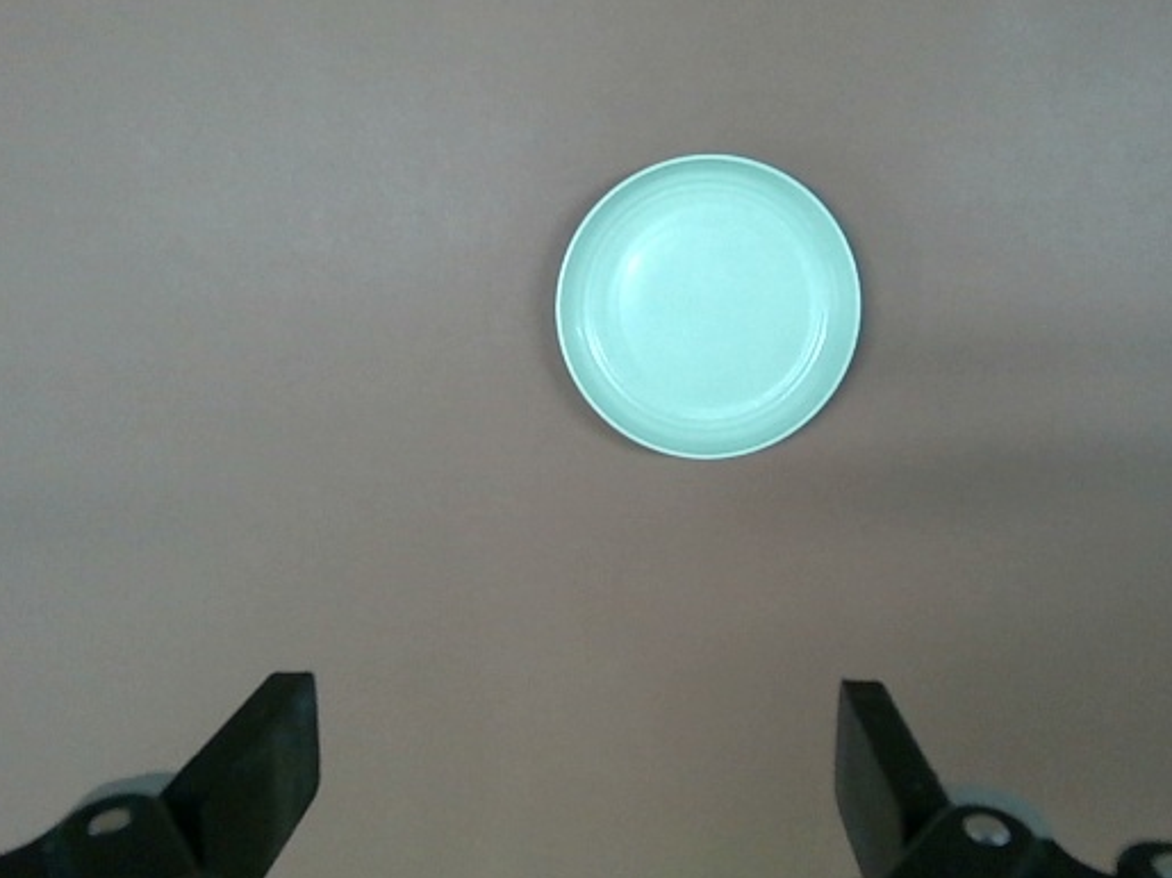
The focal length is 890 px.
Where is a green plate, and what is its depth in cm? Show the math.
Pixel: (706, 308)
Edge pixels: (600, 415), (817, 198)
Size in the image = sqrt((817 - 600)^2 + (415 - 198)^2) = 307 px
Real size: about 20.1 cm
Distance = focal length * real size / size in the image = 890 * 20.1 / 307 = 58.3 cm
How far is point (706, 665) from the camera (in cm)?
64.5
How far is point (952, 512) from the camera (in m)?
0.622
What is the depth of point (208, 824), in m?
0.114
